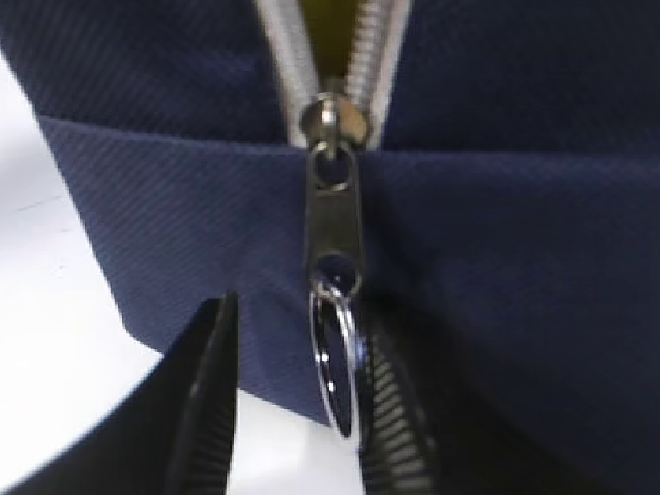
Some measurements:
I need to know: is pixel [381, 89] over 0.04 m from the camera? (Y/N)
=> Y.
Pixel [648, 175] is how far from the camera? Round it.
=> ~9 cm.
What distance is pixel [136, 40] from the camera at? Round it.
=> ~9 cm.
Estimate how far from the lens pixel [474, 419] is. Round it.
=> ~8 cm.
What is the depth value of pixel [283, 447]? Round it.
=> ~17 cm.
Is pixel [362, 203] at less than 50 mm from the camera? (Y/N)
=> N.
